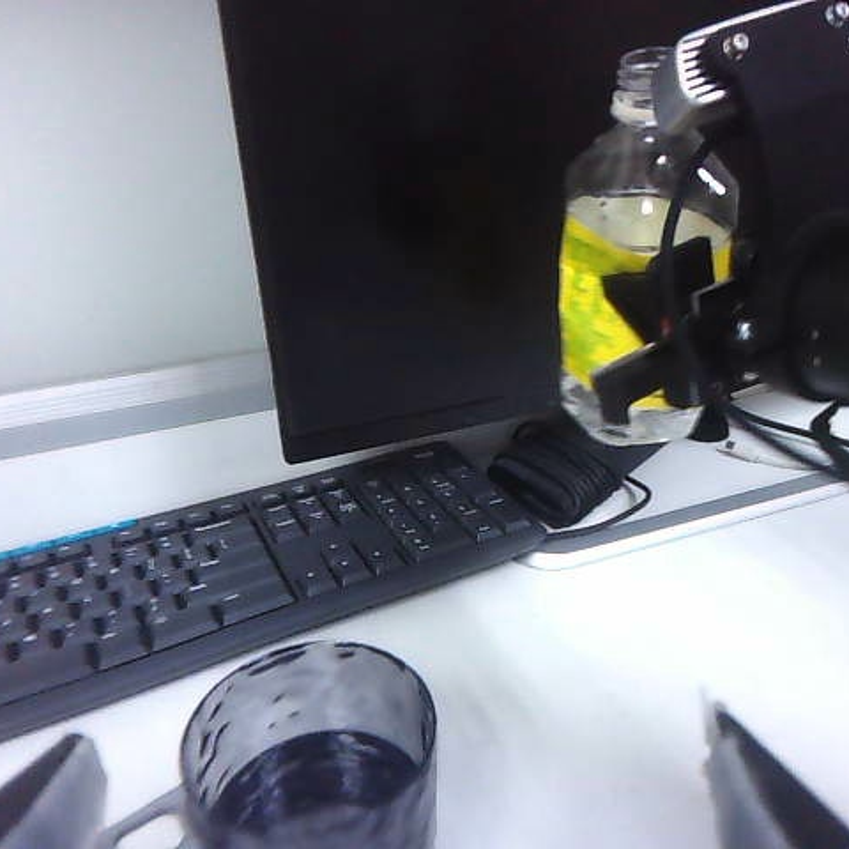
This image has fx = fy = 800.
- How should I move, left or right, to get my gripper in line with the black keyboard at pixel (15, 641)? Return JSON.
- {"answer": "left"}
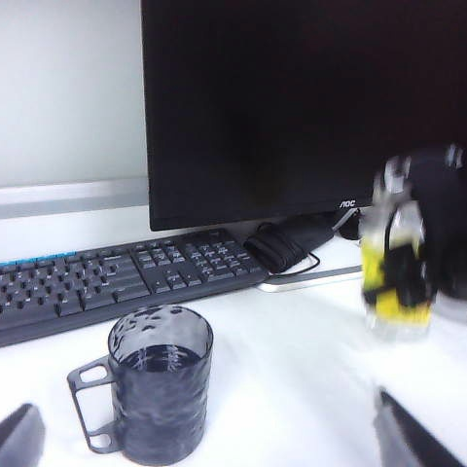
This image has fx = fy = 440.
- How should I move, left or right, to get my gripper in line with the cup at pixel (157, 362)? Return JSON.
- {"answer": "left"}
